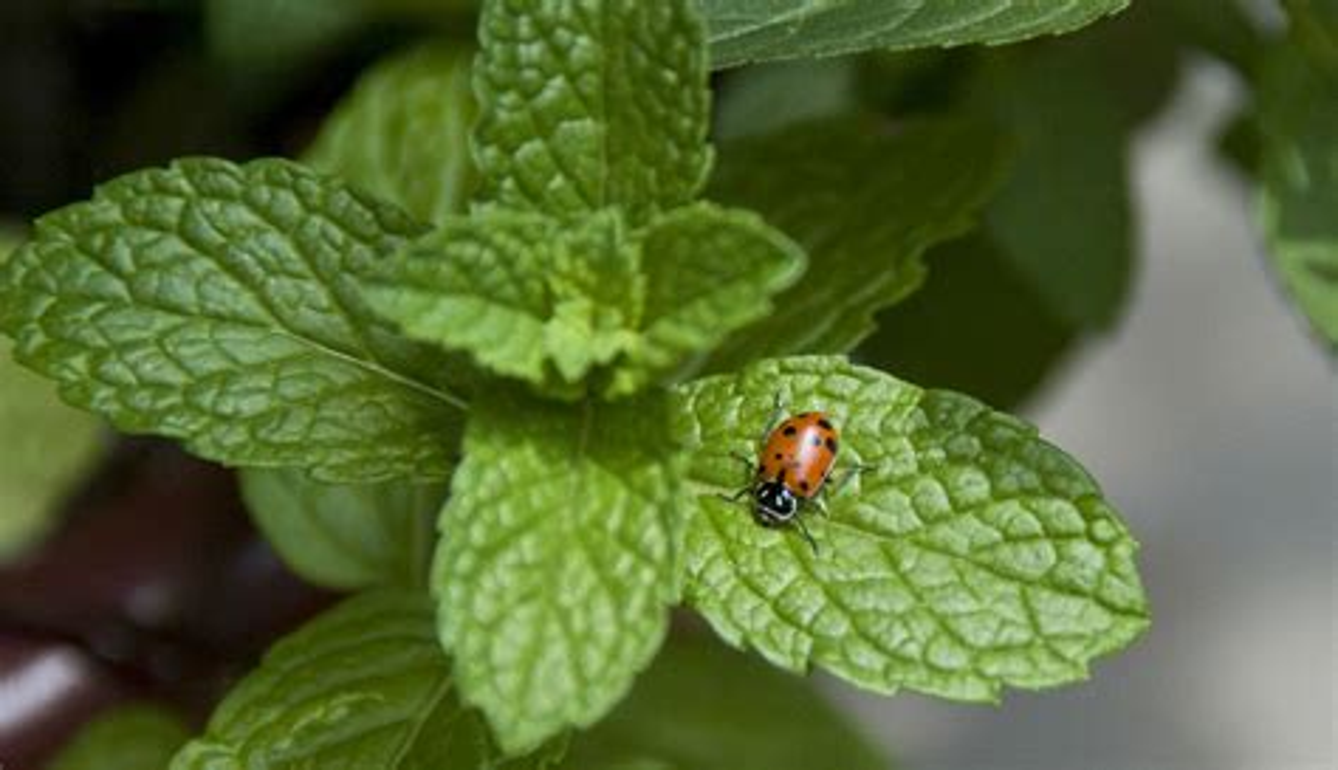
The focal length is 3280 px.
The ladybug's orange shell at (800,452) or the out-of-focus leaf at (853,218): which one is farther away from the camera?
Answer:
out-of-focus leaf
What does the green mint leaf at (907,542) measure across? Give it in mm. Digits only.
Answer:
17
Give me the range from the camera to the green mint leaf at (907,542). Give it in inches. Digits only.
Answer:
7.5
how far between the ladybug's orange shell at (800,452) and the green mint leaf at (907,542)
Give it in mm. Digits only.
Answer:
9
